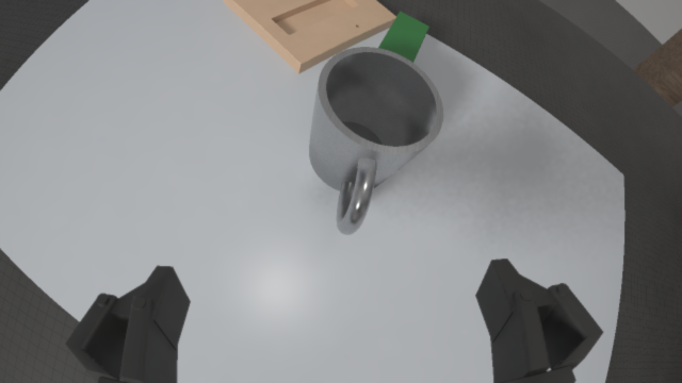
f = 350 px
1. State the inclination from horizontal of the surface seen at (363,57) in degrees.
86
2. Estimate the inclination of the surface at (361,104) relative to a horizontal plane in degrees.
84
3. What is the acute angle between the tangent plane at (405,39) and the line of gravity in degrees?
90
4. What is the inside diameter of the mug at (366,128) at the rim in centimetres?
6.5
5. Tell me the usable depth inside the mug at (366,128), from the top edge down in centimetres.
7.0
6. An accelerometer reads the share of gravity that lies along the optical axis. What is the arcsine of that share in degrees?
65
